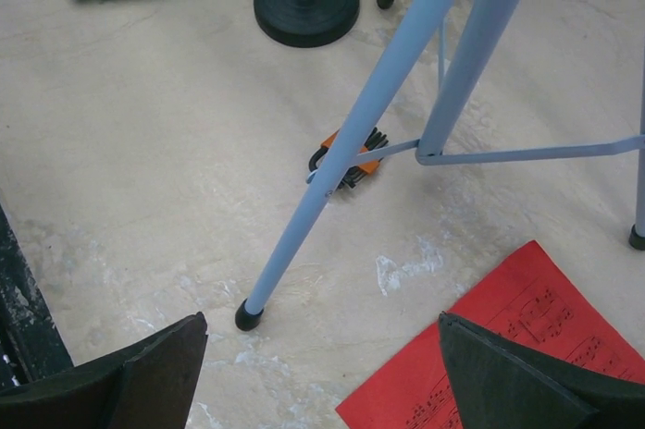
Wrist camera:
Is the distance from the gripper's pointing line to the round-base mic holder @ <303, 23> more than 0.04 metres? No.
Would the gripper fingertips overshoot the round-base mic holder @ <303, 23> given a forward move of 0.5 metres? Yes.
